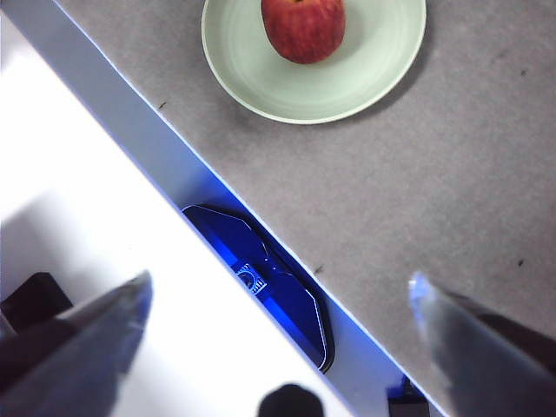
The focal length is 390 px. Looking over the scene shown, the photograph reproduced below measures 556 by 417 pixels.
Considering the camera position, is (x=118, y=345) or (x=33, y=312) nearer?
(x=118, y=345)

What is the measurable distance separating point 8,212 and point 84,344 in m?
0.372

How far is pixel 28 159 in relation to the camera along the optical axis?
39.4cm

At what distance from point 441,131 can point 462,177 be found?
1.75 inches

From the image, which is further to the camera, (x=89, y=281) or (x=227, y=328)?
(x=89, y=281)

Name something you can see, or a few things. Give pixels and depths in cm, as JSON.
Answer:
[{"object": "blue-lit strip", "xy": [261, 270], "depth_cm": 97.5}, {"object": "plate", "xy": [364, 75], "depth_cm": 35.8}, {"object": "apple", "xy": [303, 26], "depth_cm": 30.4}]

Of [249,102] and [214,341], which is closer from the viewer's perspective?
[214,341]

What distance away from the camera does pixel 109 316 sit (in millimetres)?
102

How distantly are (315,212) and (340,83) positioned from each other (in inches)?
4.79

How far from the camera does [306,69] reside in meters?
0.373

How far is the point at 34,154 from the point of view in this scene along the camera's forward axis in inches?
15.49

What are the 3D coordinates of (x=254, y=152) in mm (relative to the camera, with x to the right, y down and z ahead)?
(-28, -51, 366)

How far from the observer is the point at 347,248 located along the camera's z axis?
0.340 metres

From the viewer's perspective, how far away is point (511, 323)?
9.8 centimetres

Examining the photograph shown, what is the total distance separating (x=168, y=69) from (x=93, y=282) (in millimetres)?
218

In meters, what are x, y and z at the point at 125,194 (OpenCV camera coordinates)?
(-0.151, -0.012, 0.373)

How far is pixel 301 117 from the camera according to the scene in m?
0.351

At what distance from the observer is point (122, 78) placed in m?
0.401
